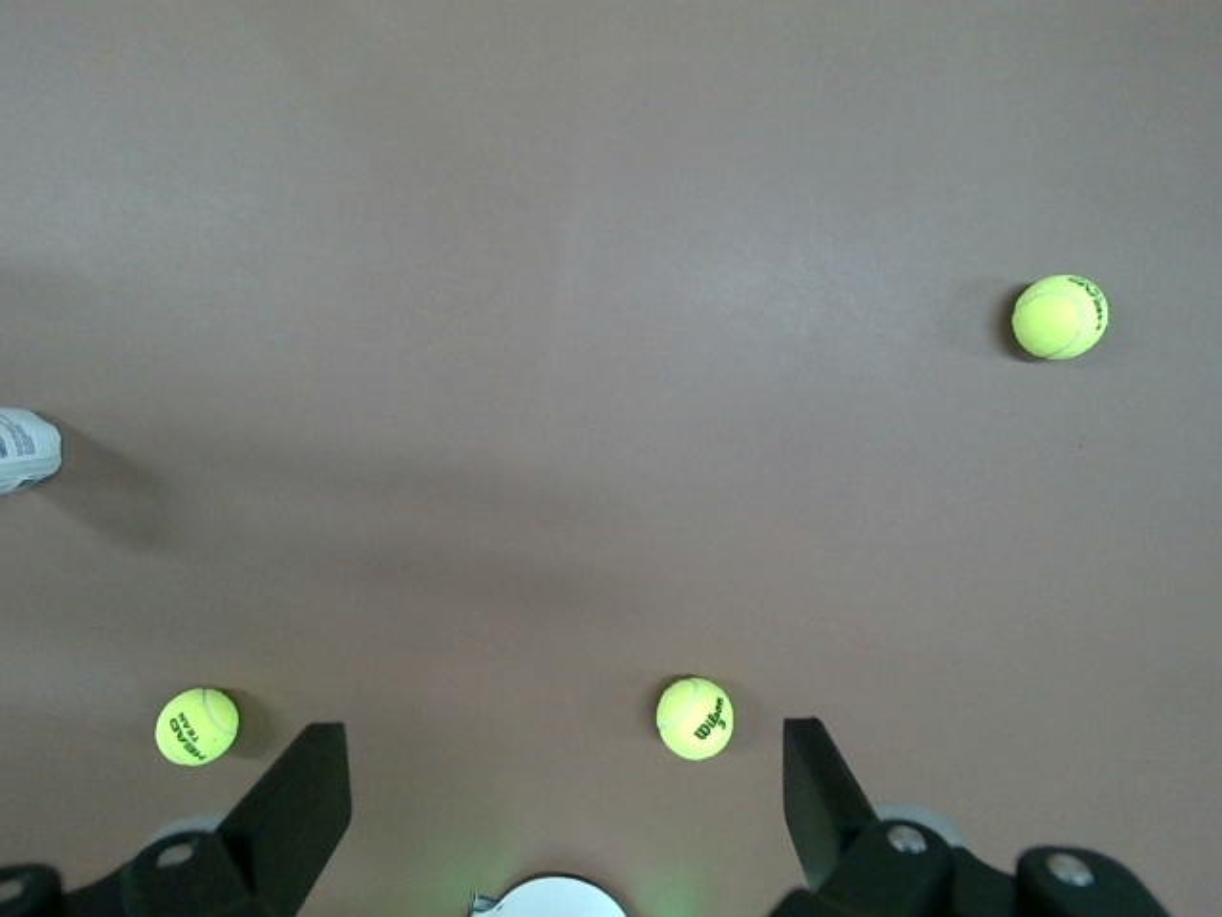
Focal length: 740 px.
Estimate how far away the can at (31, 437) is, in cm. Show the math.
Real size ≈ 6.8 cm
Edge pixels: (31, 411), (31, 484)
Size in the image = 484 − 411 = 73 px
Distance from the camera = focal length × real size ÷ size in the image = 740 × 6.8 ÷ 73 = 68.9 cm
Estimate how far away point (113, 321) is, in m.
0.67
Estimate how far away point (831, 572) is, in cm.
66.9
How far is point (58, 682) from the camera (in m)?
0.72
